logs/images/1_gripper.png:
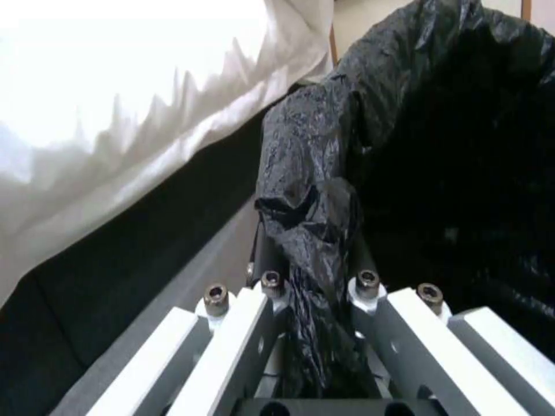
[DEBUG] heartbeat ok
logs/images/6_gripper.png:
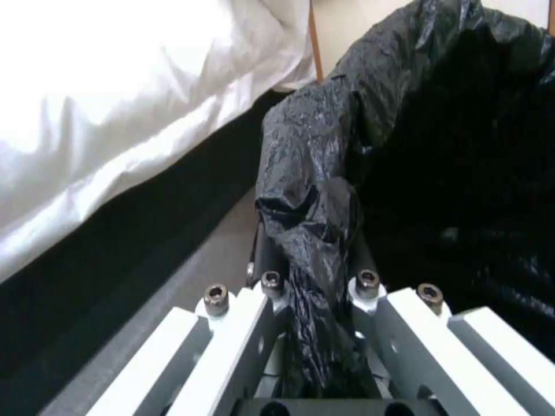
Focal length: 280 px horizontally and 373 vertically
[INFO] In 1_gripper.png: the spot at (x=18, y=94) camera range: 21.7 centimeters
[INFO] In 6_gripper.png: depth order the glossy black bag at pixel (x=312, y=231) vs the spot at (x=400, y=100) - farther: The spot at (x=400, y=100)
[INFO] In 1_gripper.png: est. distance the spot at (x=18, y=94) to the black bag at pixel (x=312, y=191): 24.8 centimeters
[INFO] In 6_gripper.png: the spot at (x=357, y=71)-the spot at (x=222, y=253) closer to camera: The spot at (x=357, y=71)
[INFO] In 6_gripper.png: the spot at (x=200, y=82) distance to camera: 36.5 centimeters
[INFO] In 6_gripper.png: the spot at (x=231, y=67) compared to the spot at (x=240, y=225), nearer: The spot at (x=231, y=67)
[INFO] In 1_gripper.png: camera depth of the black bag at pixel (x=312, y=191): 10.7 centimeters
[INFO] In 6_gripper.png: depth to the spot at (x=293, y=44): 51.2 centimeters
